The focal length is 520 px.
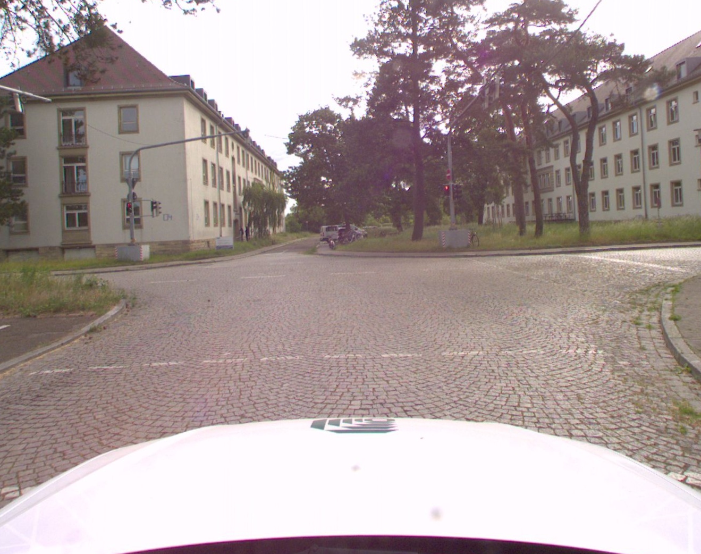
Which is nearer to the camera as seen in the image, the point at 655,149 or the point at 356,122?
the point at 356,122

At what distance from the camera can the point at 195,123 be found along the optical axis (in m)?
39.6

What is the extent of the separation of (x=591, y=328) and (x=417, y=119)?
29.0 metres

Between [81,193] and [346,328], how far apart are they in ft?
119

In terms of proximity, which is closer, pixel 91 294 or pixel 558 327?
pixel 558 327

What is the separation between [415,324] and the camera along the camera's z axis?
795 cm

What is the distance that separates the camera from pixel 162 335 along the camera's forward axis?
8002 mm

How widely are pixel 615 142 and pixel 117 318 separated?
55.1m

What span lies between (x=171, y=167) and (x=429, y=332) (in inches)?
1347

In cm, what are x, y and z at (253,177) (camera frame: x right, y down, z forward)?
(-1275, -1289, 6601)

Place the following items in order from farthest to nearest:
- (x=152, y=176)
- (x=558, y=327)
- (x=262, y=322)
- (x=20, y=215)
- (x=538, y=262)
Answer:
(x=152, y=176)
(x=20, y=215)
(x=538, y=262)
(x=262, y=322)
(x=558, y=327)

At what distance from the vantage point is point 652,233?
2601 cm

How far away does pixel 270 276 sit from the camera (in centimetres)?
1708

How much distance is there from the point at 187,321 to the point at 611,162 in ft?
182

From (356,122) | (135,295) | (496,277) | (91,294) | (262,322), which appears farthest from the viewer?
(356,122)

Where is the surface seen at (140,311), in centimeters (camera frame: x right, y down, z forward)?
(-441, 69, 1084)

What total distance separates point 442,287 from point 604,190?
2007 inches

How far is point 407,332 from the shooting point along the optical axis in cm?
747

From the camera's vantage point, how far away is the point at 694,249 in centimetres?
2063

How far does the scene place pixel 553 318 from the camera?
8173 mm

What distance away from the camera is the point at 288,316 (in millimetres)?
8993

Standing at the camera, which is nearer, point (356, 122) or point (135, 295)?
point (135, 295)

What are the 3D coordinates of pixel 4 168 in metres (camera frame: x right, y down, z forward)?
(-25.51, -7.88, 37.04)
